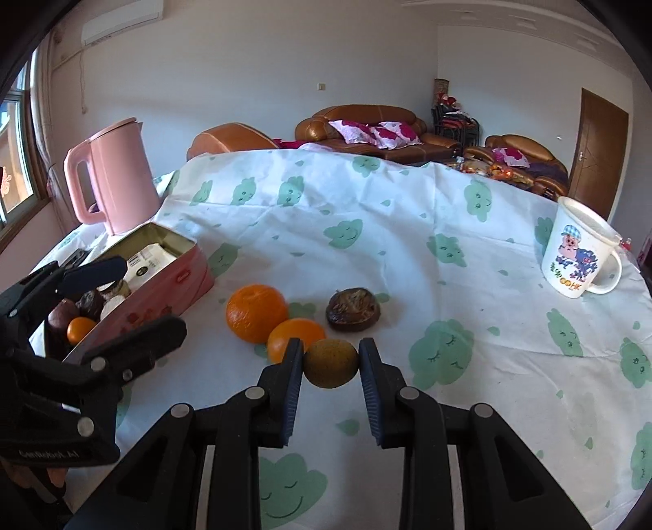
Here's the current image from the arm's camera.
Point (320, 460) is at a depth of 11.7 cm.
The image puts point (220, 211) at a depth of 37.2 cm.
The depth of point (364, 427) is 13.2 cm.
